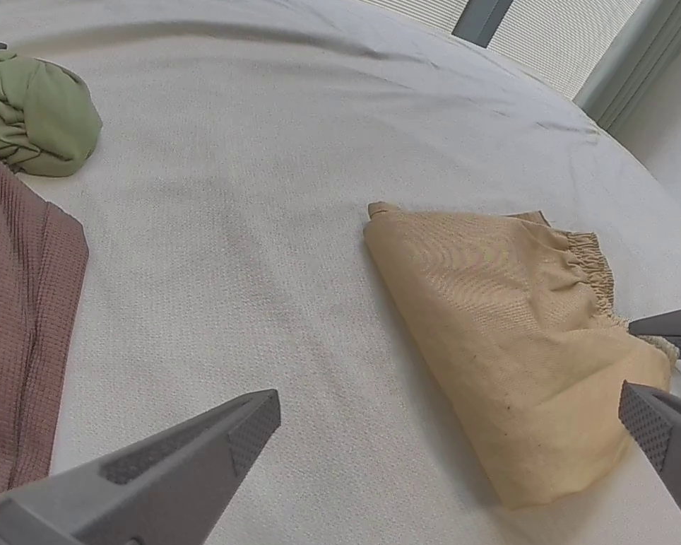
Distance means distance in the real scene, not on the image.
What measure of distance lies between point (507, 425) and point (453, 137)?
0.403 meters

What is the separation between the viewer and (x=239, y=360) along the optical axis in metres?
0.201

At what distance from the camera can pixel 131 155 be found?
0.263 m

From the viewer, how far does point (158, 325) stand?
199 mm

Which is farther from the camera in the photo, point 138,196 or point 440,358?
point 138,196

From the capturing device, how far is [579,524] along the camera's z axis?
0.569ft

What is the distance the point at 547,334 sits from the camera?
0.185 metres

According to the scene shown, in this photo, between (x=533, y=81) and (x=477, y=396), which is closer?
(x=477, y=396)

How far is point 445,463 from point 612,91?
1917 mm

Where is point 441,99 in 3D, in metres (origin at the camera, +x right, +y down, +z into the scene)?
(0.157, -0.285, 0.541)

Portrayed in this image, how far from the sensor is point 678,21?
96.2 centimetres

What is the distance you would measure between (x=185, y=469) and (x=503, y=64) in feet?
4.542

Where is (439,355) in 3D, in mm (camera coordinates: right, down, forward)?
(54, 48, 201)

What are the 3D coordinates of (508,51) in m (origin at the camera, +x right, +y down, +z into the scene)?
(0.660, -0.912, 1.220)

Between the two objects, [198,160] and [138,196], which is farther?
[198,160]

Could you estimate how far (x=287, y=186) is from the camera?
29.5 centimetres

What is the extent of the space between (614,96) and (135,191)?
1.976 metres

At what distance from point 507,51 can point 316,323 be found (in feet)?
5.002

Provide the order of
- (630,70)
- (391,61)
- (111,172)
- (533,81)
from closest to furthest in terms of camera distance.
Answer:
(111,172)
(391,61)
(533,81)
(630,70)

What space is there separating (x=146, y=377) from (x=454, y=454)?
16.7cm

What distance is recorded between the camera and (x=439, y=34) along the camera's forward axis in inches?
38.47

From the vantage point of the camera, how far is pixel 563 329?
0.199m

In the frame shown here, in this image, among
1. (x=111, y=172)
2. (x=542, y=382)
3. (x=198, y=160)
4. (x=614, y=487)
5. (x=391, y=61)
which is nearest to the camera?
(x=542, y=382)
